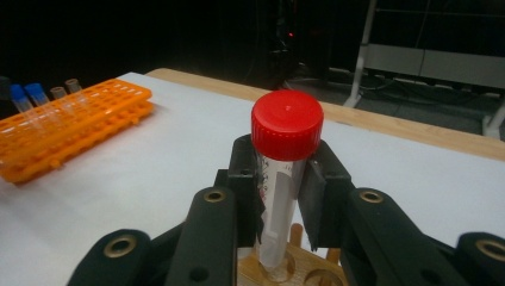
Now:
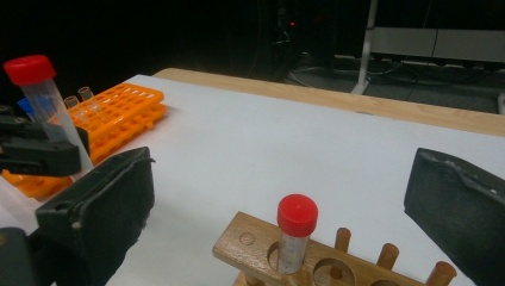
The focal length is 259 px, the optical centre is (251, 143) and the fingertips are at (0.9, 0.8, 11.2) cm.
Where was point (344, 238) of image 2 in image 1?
[297, 233]
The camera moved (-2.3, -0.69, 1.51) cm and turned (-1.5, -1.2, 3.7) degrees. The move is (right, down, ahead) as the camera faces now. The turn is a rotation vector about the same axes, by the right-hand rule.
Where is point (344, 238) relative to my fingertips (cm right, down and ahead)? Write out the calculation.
In image 1: (297, 233)
Lens distortion: small
Corrected for the turn = (297, 233) rotated by (1.5, 1.2, -3.7) degrees = (308, 223)
Shift in x = 308 - 344 = -36 px
Pixels from centre = 308 - 251 = 57 px
Depth = (focal length * move right - pixels from centre * move ahead) / shift = (259 * (-2.3) - 57 * 1.51) / (-36) = (-595.7 - 86.07) / (-36) = -681.77 / (-36) = 18.9 cm
Right of the camera = (x - centre x) * depth / focal length = (344 - 251) * 18.9 / 259 = 6.8 cm
Down from the camera = (y - centre y) * depth / focal length = (238 - 143) * 18.9 / 259 = 6.9 cm
Offset = (right, down, depth) - fingertips = (6.8, 6.9, 18.9) - (0.9, 0.8, 11.2) = (5.9, 6.1, 7.7) cm
Would closing now pinch that exact spot? no
